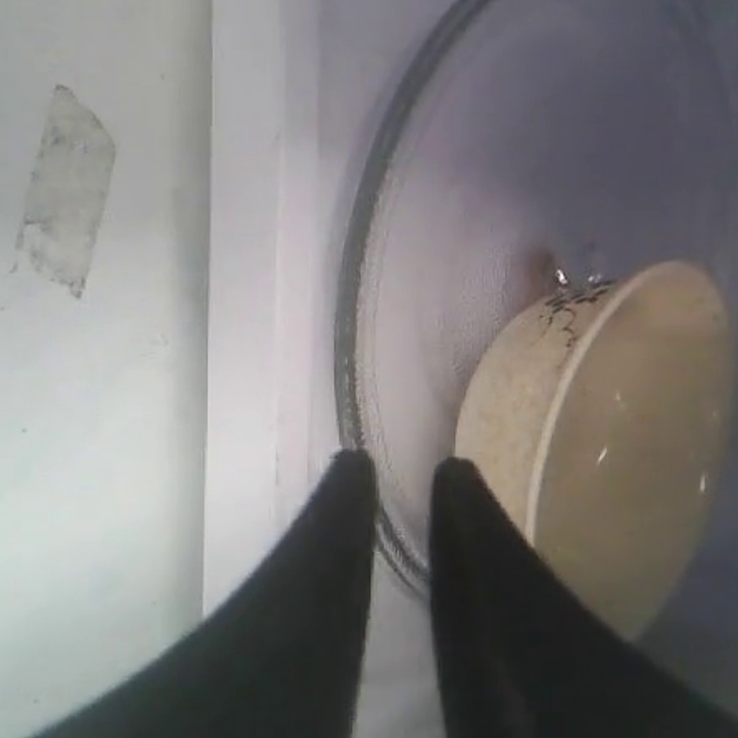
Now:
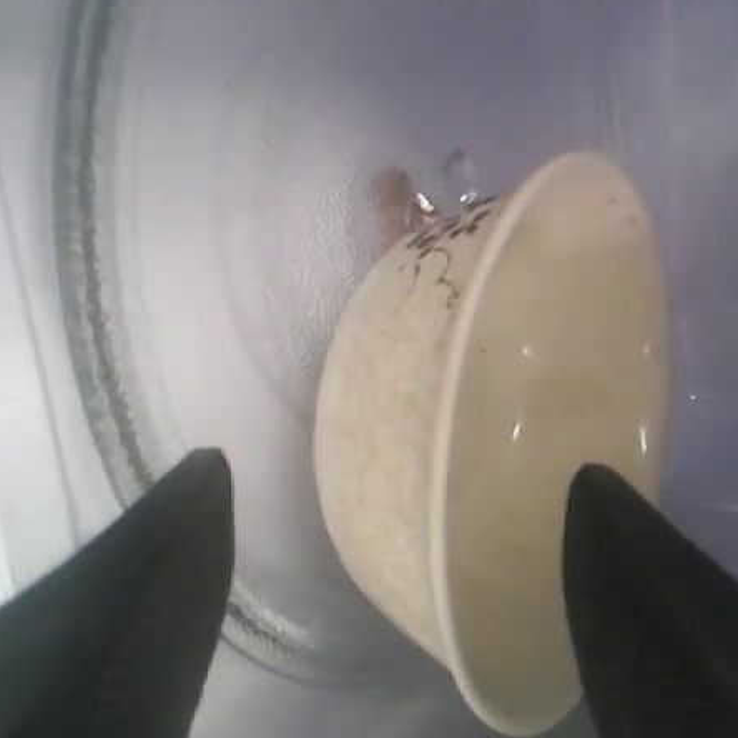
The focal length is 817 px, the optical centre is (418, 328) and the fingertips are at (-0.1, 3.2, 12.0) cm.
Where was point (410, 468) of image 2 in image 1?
[525, 443]
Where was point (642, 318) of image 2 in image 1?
[715, 392]
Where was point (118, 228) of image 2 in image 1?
[373, 261]
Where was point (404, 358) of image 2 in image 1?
[533, 373]
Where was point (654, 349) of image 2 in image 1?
[721, 416]
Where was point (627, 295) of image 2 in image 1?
[705, 371]
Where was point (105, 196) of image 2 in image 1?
[373, 240]
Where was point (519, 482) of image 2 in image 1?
[597, 492]
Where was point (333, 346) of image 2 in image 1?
[482, 360]
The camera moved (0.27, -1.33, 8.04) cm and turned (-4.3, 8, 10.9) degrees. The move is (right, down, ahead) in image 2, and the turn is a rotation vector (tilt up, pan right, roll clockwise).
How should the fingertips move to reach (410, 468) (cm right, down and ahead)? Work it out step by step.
Same point in image 1: (525, 443)
Lens distortion: small
Corrected for the turn = (525, 443) rotated by (4.3, -8, -10.9) degrees = (424, 369)
Parallax in y = 369 - 468 = -99 px
Pixels from centre = 369 - 328 = 41 px
Depth = (focal length · move down - pixels from centre · move ahead) / parallax = (817 · (-1.33) - 41 · 8.04) / (-99) = (-1086.61 - 329.64) / (-99) = -1416.25 / (-99) = 14.3 cm
Right of the camera = (x - centre x) · depth / focal length = (410 - 418) · 14.3 / 817 = -0.1 cm
Down from the camera = (y - centre y) · depth / focal length = (468 - 328) · 14.3 / 817 = 2.5 cm
From the fingertips = (right, down, depth) - fingertips = (-0.1, 2.5, 14.3) - (-0.1, 3.2, 12.0) = (0.0, -0.7, 2.3) cm
Between the fingers? no
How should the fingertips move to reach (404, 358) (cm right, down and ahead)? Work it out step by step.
Same point in image 1: (533, 373)
Lens distortion: small
Corrected for the turn = (533, 373) rotated by (4.3, -8, -10.9) degrees = (419, 300)
Parallax in y = 300 - 358 = -58 px
Pixels from centre = 300 - 328 = -28 px
Depth = (focal length · move down - pixels from centre · move ahead) / parallax = (817 · (-1.33) - (-28) · 8.04) / (-58) = (-1086.61 - (-225.12)) / (-58) = -861.49 / (-58) = 14.9 cm
Right of the camera = (x - centre x) · depth / focal length = (404 - 418) · 14.9 / 817 = -0.3 cm
Down from the camera = (y - centre y) · depth / focal length = (358 - 328) · 14.9 / 817 = 0.5 cm
From the fingertips = (right, down, depth) - fingertips = (-0.3, 0.5, 14.9) - (-0.1, 3.2, 12.0) = (-0.2, -2.7, 2.9) cm
Between the fingers? no
